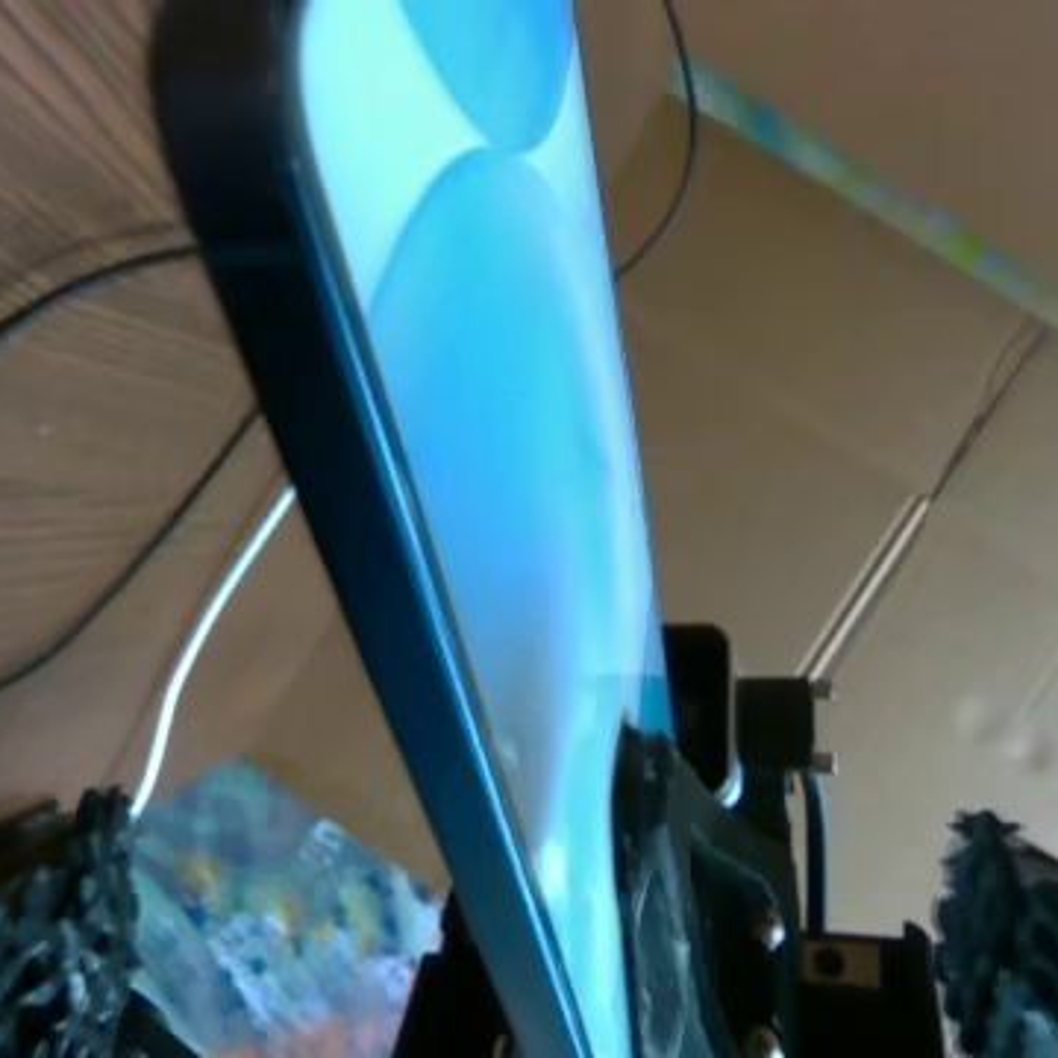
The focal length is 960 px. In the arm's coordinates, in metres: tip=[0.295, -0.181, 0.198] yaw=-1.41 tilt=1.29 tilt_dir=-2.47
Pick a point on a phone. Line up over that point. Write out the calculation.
Phone: at (368, 119)
Spot straight below the gripper: (542, 868)
Error right in the image ≈ 0.039 m (measured in the arm's xy plane; from this camera angle, the point appears left of the landing spot)
Error up in the image ≈ 0.047 m
Image right, in the arm's axes = (cos(yaw), sin(yaw)) = (cos(-1.41), sin(-1.41)) = (0.160, -0.987)
Image up, in the arm's axes = (-sin(yaw), cos(yaw)) = (0.987, 0.160)
Move = error right × image right + error up × image up = 0.039 × (0.160, -0.987) + 0.047 × (0.987, 0.160) = (0.053, -0.031) m
New position = tip + move = (0.295, -0.181) + (0.053, -0.031) = (0.348, -0.212) m
Distance to move = √(0.053² + (-0.031)²) = 0.061 m
Lined up before moving (within 0.02 m)? 0.061 ≥ 0.02, so no
